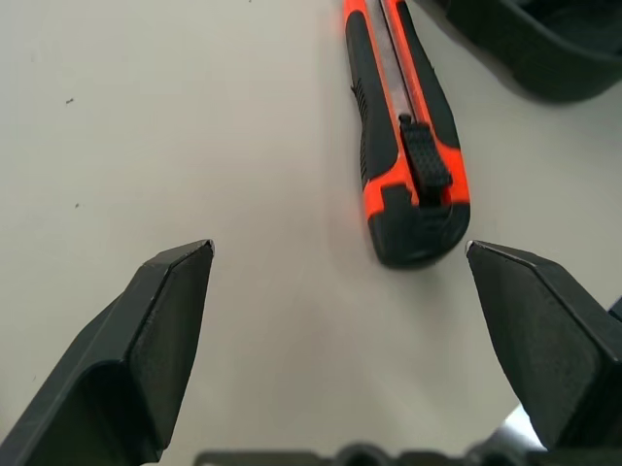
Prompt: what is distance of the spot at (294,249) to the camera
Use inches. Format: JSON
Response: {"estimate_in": 5.4}

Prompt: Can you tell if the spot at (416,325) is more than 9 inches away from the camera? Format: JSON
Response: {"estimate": false}

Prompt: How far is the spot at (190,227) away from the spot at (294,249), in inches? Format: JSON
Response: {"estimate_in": 1.5}

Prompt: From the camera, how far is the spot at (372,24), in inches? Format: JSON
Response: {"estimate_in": 6.5}

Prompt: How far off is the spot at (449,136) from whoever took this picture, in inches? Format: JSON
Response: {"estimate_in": 5.6}

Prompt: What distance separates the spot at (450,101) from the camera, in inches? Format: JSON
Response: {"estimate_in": 6.5}

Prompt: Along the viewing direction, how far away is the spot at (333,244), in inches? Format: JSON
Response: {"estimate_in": 5.5}

